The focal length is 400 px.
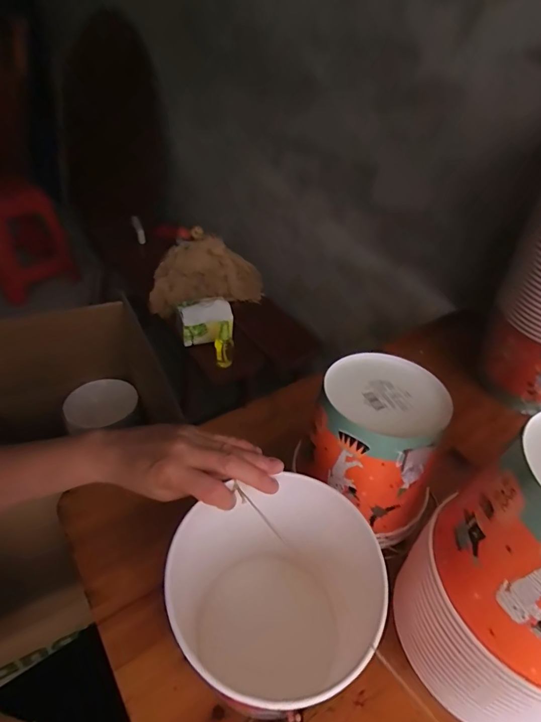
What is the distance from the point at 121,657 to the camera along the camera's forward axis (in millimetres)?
359

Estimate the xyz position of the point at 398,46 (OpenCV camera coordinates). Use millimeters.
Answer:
(353, -866, 1110)

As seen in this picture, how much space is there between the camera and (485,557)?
28.0cm

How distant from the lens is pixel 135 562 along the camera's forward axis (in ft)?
1.384

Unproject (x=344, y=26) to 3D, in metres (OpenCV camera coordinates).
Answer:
(0.194, -0.871, 1.050)

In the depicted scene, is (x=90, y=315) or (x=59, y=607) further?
(x=90, y=315)

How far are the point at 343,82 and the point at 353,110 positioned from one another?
83 mm

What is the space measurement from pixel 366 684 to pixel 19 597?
500 millimetres

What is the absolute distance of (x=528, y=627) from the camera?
0.847 feet

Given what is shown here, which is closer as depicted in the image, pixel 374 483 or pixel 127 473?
pixel 127 473

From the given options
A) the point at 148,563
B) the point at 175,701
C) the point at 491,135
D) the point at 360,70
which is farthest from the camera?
the point at 360,70

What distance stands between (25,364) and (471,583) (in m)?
0.878

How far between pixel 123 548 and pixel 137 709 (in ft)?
0.463

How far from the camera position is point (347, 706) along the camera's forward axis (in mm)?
343

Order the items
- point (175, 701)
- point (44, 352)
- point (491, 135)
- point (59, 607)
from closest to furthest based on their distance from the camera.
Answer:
point (175, 701) → point (59, 607) → point (491, 135) → point (44, 352)

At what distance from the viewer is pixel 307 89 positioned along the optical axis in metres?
1.165

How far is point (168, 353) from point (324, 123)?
0.853 meters

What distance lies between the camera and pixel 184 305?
3.358 feet

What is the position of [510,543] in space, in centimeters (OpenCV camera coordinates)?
(15.6, 11.8, 26.1)

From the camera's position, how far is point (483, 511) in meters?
0.287

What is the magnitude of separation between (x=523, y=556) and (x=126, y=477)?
302 millimetres

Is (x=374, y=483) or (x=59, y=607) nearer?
(x=374, y=483)

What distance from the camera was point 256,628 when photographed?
0.384m
